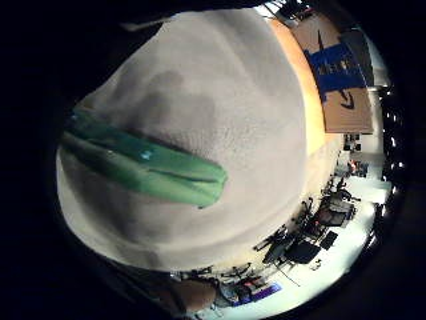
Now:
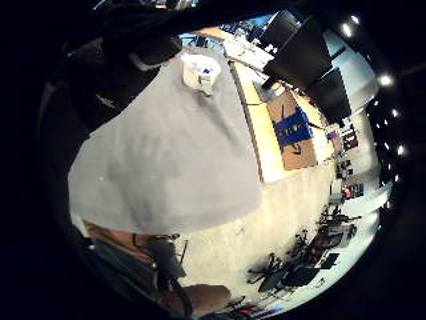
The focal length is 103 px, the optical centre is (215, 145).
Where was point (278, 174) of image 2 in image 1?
[319, 137]
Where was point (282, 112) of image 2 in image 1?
[320, 39]
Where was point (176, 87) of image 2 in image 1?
out of view
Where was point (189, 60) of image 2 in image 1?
out of view
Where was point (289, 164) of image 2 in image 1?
[333, 124]
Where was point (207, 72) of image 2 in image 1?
out of view
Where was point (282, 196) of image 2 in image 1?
hidden
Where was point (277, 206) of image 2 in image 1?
hidden
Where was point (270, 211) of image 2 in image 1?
hidden
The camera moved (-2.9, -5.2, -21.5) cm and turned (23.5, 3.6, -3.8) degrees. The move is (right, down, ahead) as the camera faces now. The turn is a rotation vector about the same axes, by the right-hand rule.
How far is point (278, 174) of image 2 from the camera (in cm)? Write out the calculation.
Same point in image 1: (319, 137)
Lens distortion: too large to triangulate
Depth ~ 41.3 cm
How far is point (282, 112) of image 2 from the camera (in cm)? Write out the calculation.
Same point in image 1: (320, 39)
Lens distortion: too large to triangulate
Depth ~ 42.4 cm
